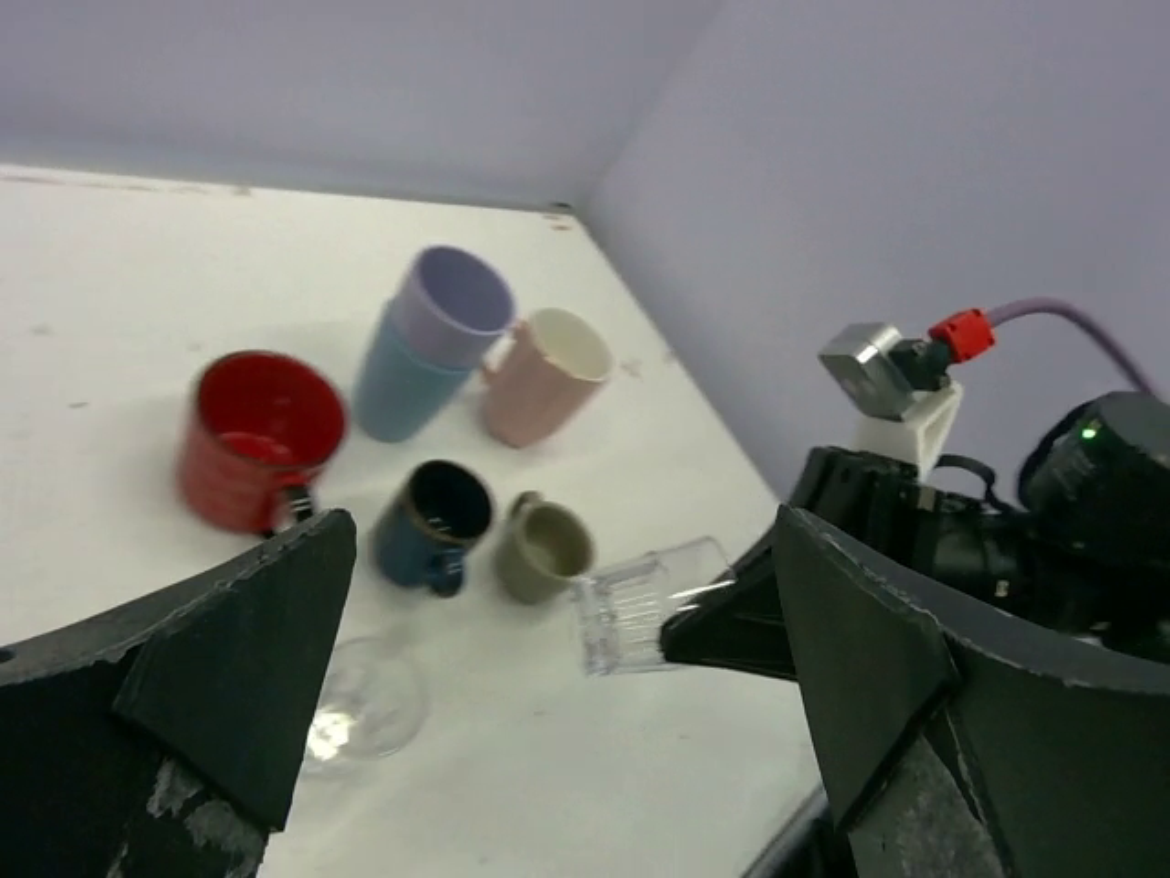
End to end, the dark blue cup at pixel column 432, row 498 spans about 8.7cm.
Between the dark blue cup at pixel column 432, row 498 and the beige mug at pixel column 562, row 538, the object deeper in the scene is the beige mug.
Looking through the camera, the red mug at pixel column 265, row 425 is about 47.1cm away.
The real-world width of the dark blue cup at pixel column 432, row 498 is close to 6.1cm.
